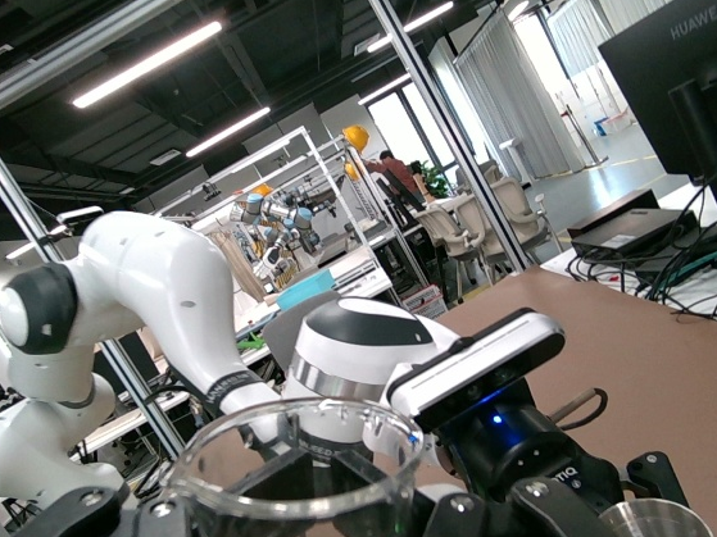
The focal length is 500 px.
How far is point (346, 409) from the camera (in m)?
0.15
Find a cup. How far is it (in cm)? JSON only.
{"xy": [280, 529], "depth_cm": 9.9}
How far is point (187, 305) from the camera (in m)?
0.48
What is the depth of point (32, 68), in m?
1.31
